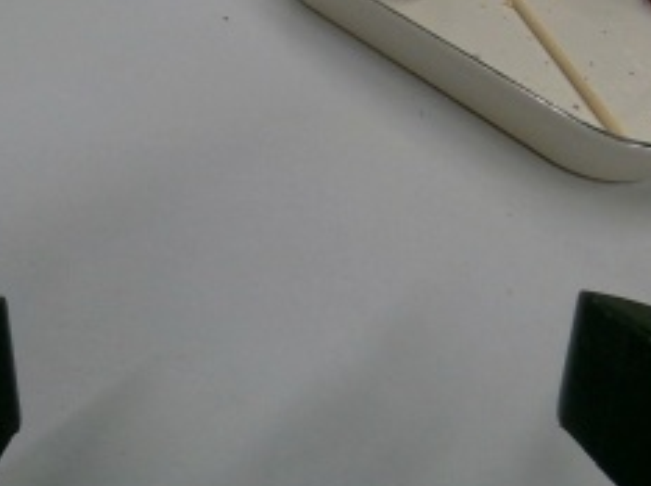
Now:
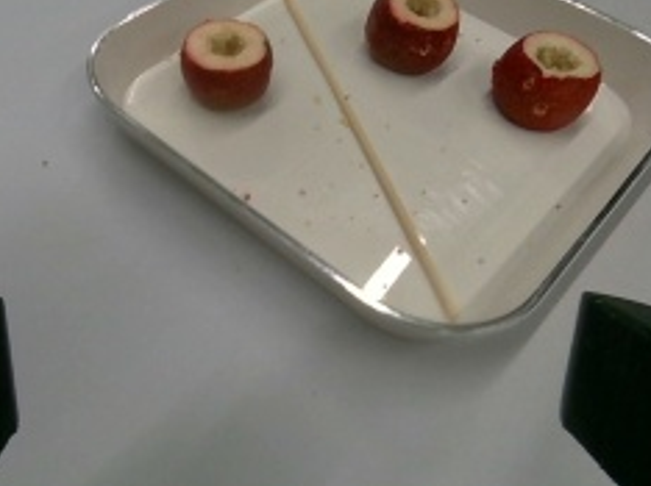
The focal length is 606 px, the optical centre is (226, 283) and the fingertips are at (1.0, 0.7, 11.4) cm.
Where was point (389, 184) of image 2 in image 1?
[559, 54]
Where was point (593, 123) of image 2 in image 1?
out of view
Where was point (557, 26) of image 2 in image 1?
out of view
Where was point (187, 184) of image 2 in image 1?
[365, 43]
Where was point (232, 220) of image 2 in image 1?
[412, 74]
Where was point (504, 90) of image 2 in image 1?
out of view
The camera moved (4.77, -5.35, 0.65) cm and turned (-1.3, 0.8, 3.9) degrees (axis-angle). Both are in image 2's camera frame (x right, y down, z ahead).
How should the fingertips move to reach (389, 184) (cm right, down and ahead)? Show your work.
Same point in image 1: (559, 54)
Lens distortion: small
Without the rotation = (559, 54) rotated by (1.3, -0.8, -3.9) degrees = (534, 18)
Parallax in y = 18 - 184 = -166 px
Pixels from centre = 18 - 283 = -265 px
Depth = (focal length * move down - pixels from centre * move ahead) / parallax = (606 * (-5.35) - (-265) * 0.65) / (-166) = (-3242.1 - (-172.25)) / (-166) = -3069.85 / (-166) = 18.5 cm
Right of the camera = (x - centre x) * depth / focal length = (389 - 226) * 18.5 / 606 = 5.0 cm
Down from the camera = (y - centre y) * depth / focal length = (184 - 283) * 18.5 / 606 = -3.0 cm
Offset = (right, down, depth) - fingertips = (5.0, -3.0, 18.5) - (1.0, 0.7, 11.4) = (4.0, -3.7, 7.1) cm
Between the fingers? no
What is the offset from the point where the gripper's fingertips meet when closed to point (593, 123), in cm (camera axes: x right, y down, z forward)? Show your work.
Same point in image 1: out of view, so can't triangulate
Estimated depth ≈ 20.0 cm
Right of the camera ≈ 12.3 cm
Down from the camera ≈ -5.4 cm
Offset = (right, down, depth) - fingertips = (12.3, -5.4, 20.0) - (1.0, 0.7, 11.4) = (11.3, -6.1, 8.6) cm
Between the fingers? no
